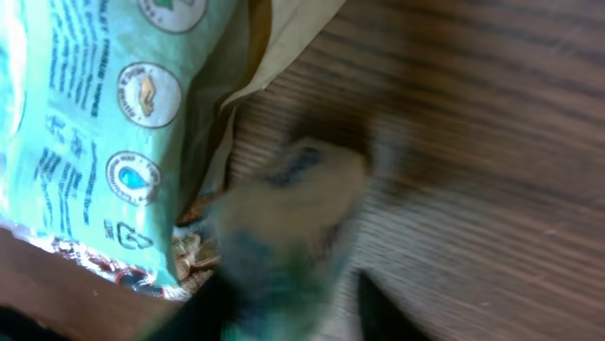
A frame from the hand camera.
The printed label at column 133, row 173 is roughly 0.5 inches across.
From where the picture was taken, the printed label at column 133, row 173 is about 2.7 inches away.
